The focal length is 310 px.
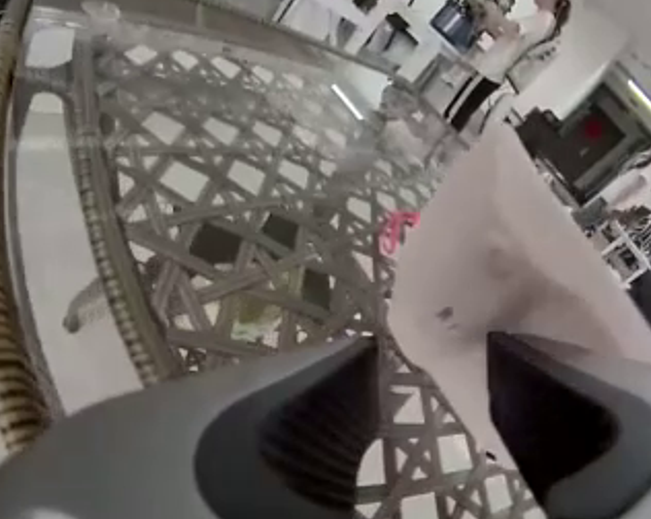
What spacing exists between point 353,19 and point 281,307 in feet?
4.445

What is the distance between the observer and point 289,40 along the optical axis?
0.340 meters

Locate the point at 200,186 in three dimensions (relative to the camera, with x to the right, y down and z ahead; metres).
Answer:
(-0.072, -0.039, 0.177)

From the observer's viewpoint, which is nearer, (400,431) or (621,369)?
(621,369)

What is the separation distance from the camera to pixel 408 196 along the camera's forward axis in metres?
0.304

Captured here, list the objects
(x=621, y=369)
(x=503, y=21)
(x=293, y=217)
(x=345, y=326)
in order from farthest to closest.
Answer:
(x=503, y=21), (x=293, y=217), (x=345, y=326), (x=621, y=369)

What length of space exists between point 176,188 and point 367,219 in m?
0.139

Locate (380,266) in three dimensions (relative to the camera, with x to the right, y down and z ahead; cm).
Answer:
(3.8, 0.6, 22.2)

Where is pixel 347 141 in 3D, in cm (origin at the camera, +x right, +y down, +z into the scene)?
(1.8, -11.8, 29.9)

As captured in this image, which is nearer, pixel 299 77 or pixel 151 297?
pixel 151 297

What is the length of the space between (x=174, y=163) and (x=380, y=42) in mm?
3100

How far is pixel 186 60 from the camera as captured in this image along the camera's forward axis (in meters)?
0.224

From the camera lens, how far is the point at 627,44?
2.239m

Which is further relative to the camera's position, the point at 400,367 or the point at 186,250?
the point at 400,367

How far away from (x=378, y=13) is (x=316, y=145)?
4.088 feet

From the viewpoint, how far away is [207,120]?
8.12 inches

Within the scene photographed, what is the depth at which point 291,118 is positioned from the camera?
0.265 m

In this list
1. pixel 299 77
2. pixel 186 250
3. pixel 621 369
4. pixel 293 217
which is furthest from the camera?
pixel 299 77

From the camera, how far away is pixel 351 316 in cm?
18.6

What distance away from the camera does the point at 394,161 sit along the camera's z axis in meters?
0.332

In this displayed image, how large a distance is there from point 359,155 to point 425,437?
24.6 centimetres

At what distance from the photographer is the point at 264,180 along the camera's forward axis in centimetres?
20.8
